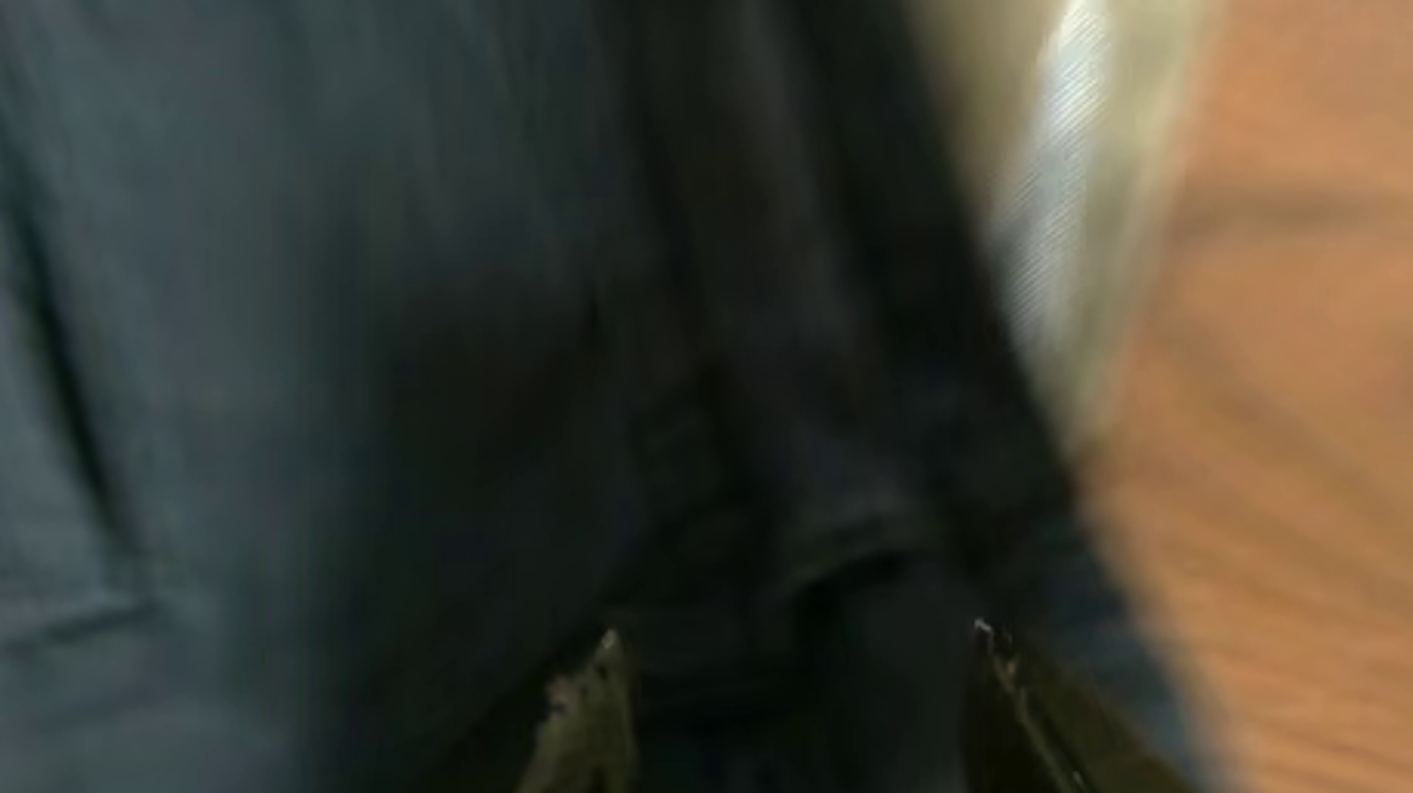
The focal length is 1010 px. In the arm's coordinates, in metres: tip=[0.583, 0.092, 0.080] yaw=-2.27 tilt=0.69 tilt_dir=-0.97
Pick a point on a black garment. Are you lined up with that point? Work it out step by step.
Black garment: at (396, 300)
Where the gripper would land if lowered vertically: (683, 600)
Offset right in the image ≈ -0.053 m
Offset up in the image ≈ 0.052 m
Image right, in the arm's axes = (cos(yaw), sin(yaw)) = (cos(-2.27), sin(-2.27)) = (-0.644, -0.765)
Image up, in the arm's axes = (-sin(yaw), cos(yaw)) = (0.765, -0.644)
Move = offset right × image right + offset up × image up = -0.053 × (-0.644, -0.765) + 0.052 × (0.765, -0.644) = (0.074, 0.007) m
New position = tip + move = (0.583, 0.092) + (0.074, 0.007) = (0.657, 0.099) m
Length of the move = √(0.074² + 0.007²) = 0.074 m
Lined up (within 0.02 m)? 0.074 ≥ 0.02, so no
